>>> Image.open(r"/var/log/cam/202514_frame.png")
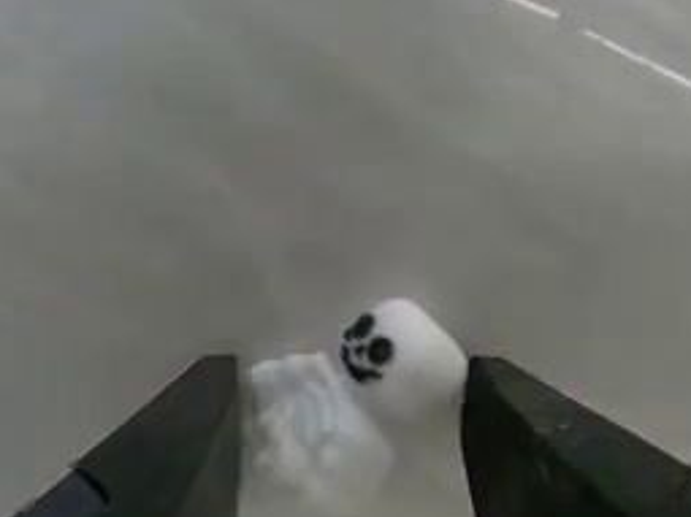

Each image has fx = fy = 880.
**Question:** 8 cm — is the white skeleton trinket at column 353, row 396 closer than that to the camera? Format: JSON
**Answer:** {"answer": false}

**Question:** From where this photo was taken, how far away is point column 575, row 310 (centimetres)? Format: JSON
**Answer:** {"answer_cm": 11}

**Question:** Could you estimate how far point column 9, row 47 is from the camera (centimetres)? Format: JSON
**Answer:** {"answer_cm": 10}

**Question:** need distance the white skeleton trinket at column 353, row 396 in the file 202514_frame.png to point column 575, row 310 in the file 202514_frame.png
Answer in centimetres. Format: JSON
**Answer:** {"answer_cm": 3}

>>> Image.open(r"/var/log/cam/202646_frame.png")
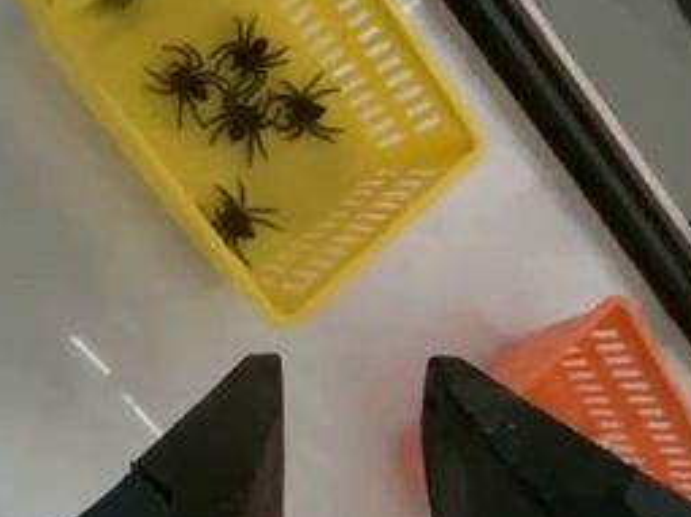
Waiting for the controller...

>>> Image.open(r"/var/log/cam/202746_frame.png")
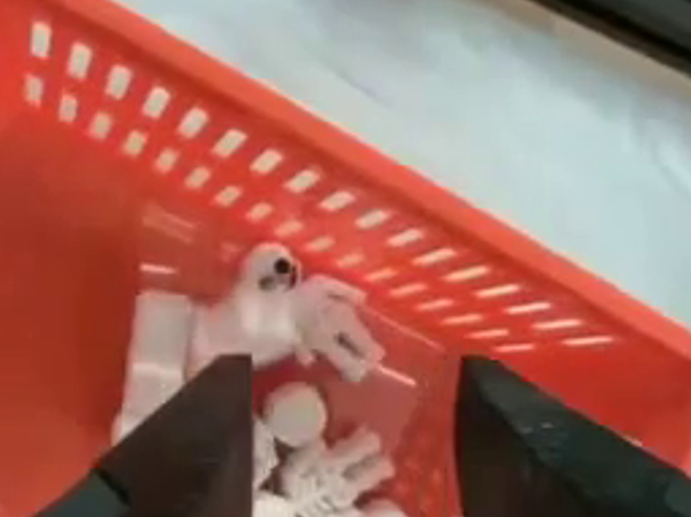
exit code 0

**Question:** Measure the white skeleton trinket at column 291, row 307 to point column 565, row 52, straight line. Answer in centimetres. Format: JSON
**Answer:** {"answer_cm": 10}

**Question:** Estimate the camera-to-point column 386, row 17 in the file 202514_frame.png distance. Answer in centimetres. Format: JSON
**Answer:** {"answer_cm": 10}

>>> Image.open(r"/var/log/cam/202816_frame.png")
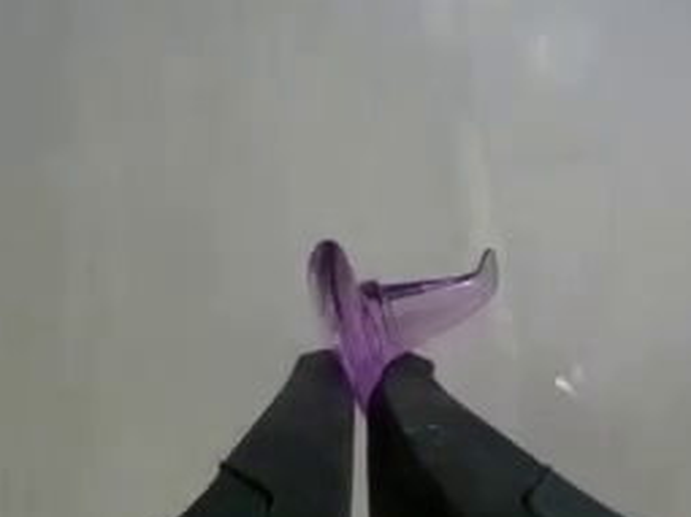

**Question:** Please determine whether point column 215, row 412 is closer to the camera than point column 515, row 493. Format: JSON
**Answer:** {"answer": false}

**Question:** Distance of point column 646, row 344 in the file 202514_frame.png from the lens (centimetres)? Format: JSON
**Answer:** {"answer_cm": 11}

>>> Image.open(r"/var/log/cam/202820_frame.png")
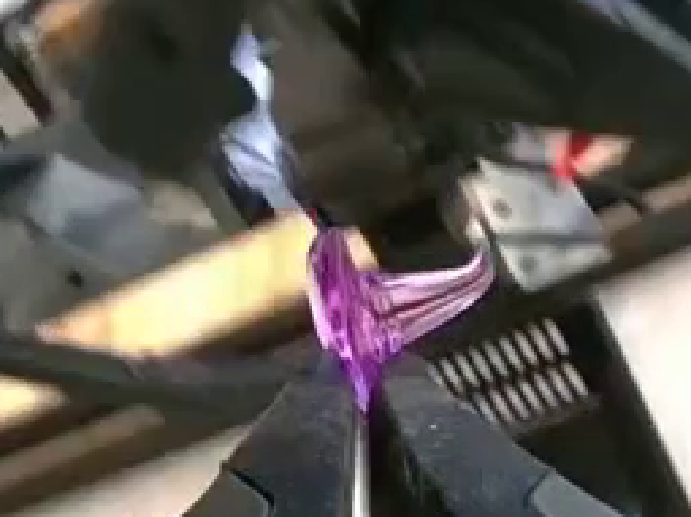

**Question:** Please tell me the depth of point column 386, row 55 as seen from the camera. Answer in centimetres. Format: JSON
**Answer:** {"answer_cm": 18}

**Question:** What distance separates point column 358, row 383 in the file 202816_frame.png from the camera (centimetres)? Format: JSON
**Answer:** {"answer_cm": 10}

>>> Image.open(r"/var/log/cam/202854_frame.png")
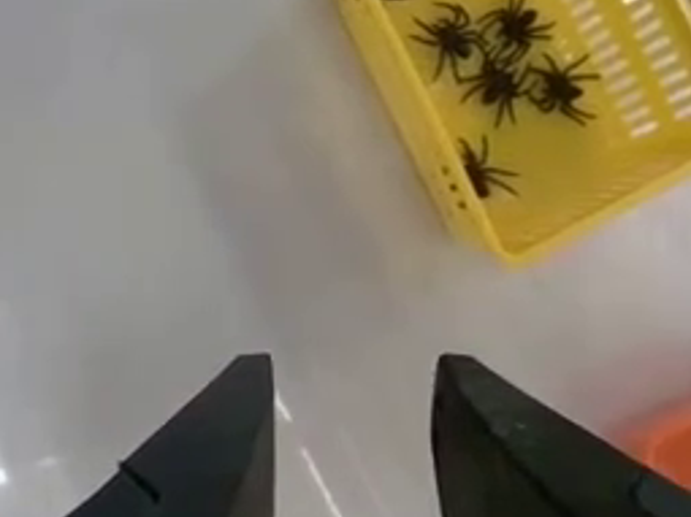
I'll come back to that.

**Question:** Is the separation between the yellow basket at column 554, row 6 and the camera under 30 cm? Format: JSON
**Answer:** {"answer": false}

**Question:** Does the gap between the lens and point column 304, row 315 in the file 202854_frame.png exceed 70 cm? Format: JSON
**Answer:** {"answer": false}

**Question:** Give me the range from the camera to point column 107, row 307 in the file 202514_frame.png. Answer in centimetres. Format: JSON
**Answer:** {"answer_cm": 11}

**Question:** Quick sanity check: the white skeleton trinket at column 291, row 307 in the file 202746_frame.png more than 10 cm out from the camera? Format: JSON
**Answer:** {"answer": true}

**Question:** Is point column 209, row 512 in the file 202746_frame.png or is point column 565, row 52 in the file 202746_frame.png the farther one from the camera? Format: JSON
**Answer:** {"answer": "point column 565, row 52 in the file 202746_frame.png"}

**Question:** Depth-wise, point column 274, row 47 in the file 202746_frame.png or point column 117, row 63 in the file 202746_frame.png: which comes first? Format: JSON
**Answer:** {"answer": "point column 117, row 63 in the file 202746_frame.png"}

